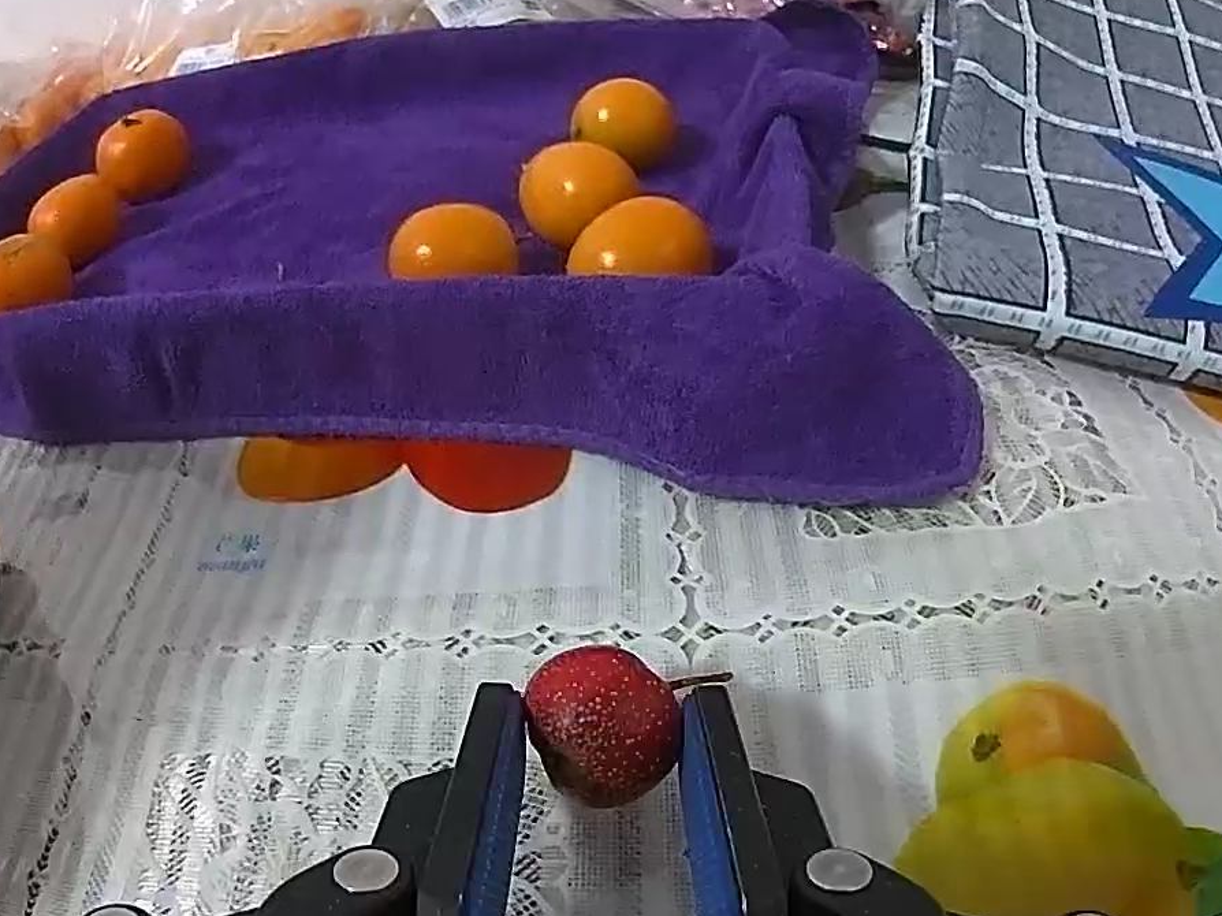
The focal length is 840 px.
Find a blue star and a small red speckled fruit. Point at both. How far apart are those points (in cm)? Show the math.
Blue star: pixel (1221, 194), depth ≈ 21.4 cm
Small red speckled fruit: pixel (603, 744), depth ≈ 11.0 cm
Offset across the image ≈ 24.9 cm
Depth offset = 21.4 − 11.0 = 10.4 cm
Distance = √(offset across the image² + depth offset²) = √(24.9² + 10.4²) = 27.0 cm
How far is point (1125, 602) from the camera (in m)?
0.143
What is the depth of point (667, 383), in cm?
16.3
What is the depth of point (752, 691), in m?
0.141
